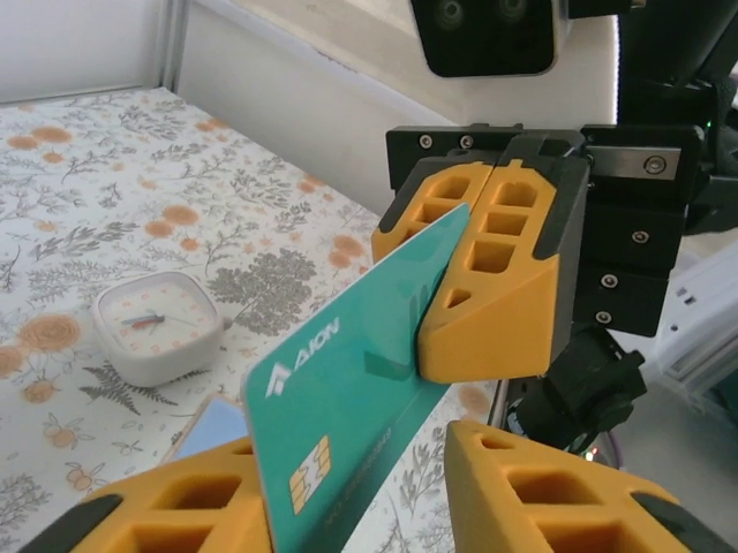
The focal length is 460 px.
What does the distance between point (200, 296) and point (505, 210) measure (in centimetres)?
33.7

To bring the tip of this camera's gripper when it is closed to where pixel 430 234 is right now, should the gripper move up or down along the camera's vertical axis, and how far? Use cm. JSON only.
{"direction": "up", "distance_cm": 4.5}

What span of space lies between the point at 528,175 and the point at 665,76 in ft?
0.358

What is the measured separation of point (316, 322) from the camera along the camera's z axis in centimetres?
7.0

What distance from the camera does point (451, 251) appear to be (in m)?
0.115

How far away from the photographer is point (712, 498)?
1.742 feet

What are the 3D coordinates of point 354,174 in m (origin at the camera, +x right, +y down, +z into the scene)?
(-0.018, -0.191, 0.846)

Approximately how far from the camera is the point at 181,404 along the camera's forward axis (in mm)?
366

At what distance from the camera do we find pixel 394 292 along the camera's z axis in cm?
9.2

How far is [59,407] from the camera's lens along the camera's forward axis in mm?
328

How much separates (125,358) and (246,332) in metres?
0.127

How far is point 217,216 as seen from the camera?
57.4 cm

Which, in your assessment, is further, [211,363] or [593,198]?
[211,363]

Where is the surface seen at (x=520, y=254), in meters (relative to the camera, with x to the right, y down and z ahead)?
(0.038, -0.006, 0.110)

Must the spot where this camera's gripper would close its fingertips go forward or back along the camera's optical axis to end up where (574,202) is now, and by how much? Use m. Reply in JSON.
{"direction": "forward", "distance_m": 0.023}

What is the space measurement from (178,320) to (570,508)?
0.373 metres

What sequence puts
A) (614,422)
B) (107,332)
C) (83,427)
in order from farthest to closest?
(614,422)
(107,332)
(83,427)

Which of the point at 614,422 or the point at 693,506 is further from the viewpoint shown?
the point at 693,506

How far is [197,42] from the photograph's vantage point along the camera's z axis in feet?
2.695

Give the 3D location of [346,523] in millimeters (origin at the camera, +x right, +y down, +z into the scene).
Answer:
(-3, 47, 85)

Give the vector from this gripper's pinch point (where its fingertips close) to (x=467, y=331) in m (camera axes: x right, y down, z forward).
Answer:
(0.022, -0.022, 0.012)

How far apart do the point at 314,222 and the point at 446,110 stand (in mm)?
289

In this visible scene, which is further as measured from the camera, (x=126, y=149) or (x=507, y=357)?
(x=126, y=149)

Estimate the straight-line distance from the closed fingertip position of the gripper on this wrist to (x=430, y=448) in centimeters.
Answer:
36.2

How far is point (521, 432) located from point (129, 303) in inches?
15.29

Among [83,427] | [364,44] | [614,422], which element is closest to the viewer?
[83,427]

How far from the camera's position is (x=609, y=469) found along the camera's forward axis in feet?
0.227
